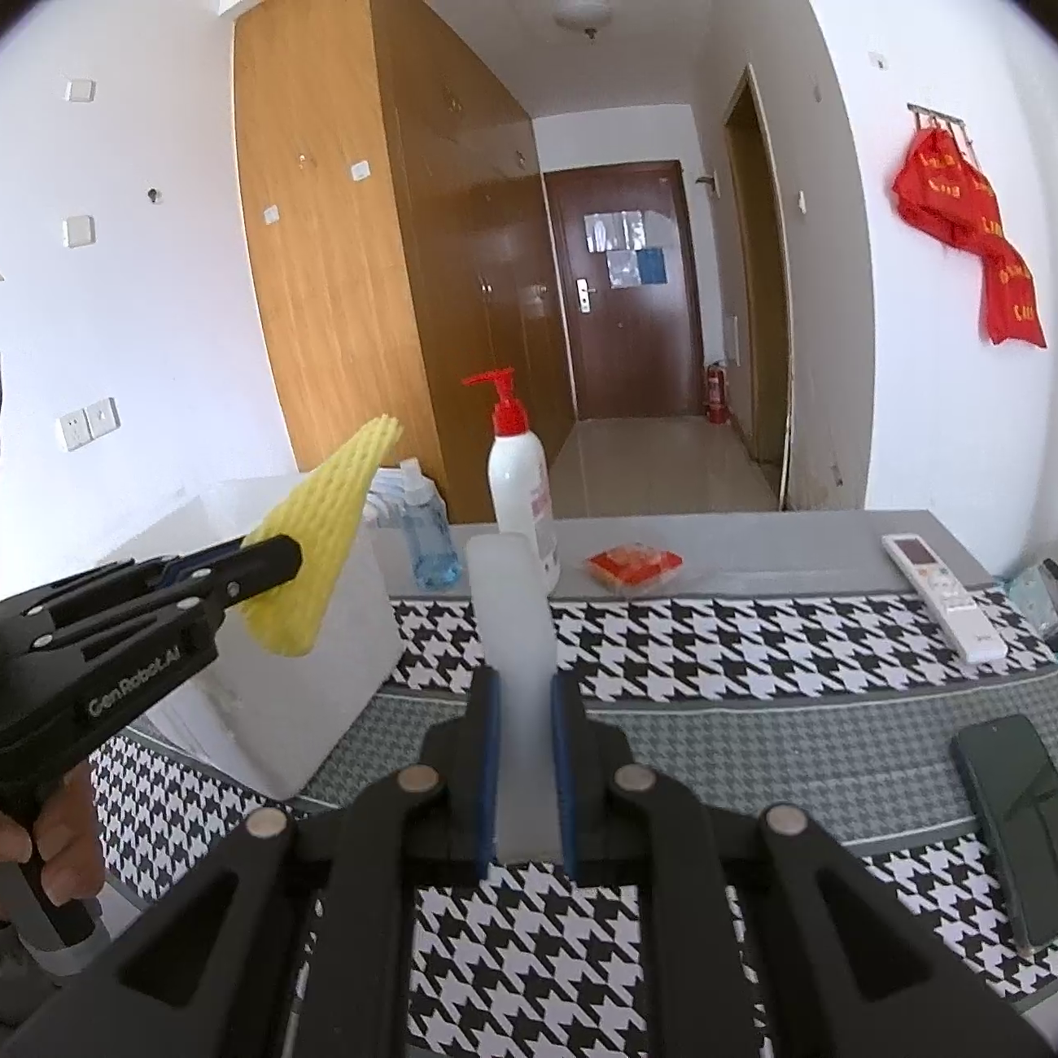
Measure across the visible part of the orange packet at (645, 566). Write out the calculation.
Physical size ≈ 8.7 cm
Edges: (587, 570), (682, 564)
Size in the image = √((682 − 587)² + (570 − 564)²) = 95 px
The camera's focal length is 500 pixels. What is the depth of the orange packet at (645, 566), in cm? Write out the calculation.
Depth = focal length × physical size / size in the image = 500 × 8.7 / 95 = 45.8 cm
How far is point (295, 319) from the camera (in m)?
1.397
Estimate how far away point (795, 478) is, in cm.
188.7
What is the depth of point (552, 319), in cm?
320.3
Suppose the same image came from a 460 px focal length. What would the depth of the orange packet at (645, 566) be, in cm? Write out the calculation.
Depth = focal length × physical size / size in the image = 460 × 8.7 / 95 = 42.1 cm
